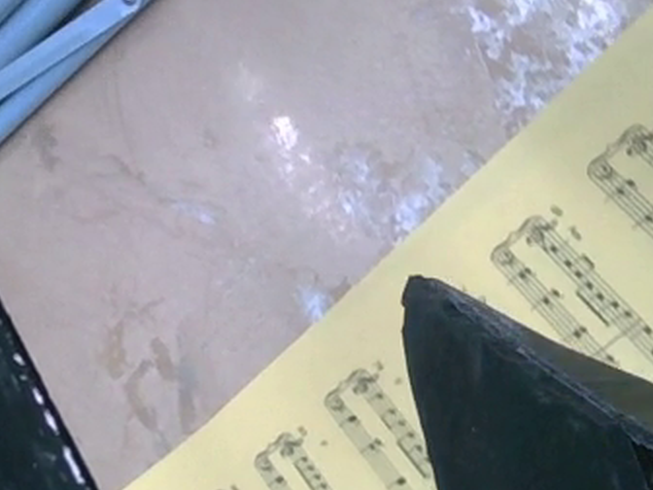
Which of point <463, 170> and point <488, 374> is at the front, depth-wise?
Point <488, 374>.

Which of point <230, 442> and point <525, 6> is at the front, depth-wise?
Point <525, 6>.

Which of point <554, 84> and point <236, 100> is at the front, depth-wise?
Point <554, 84>.

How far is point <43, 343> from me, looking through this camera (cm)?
39.1cm.

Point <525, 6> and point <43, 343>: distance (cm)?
25.6cm.

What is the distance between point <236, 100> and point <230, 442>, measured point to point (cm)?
14.0cm.

